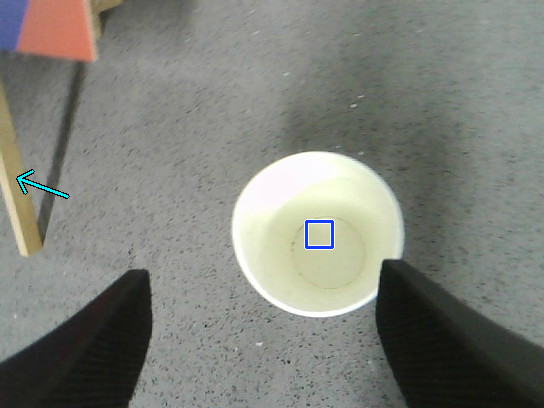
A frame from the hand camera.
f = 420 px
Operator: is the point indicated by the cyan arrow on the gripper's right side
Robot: no
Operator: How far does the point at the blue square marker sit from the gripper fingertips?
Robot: The distance from the fingertips to the point at the blue square marker is 0.226 m.
